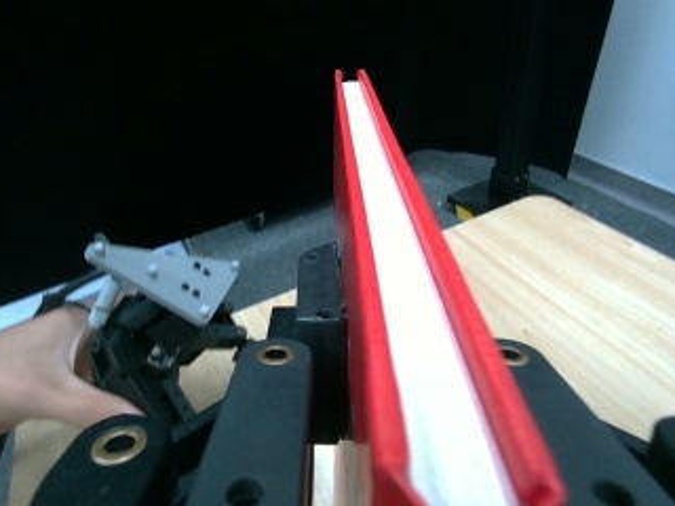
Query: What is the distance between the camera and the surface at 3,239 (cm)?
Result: About 112.0 centimeters
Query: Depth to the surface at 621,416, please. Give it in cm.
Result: About 32.6 centimeters
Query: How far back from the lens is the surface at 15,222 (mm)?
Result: About 1117 millimeters
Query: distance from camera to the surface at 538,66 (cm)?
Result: About 134.8 centimeters
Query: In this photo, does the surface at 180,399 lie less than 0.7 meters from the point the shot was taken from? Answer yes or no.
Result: Yes
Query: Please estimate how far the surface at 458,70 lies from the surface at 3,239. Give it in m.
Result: About 1.425 meters
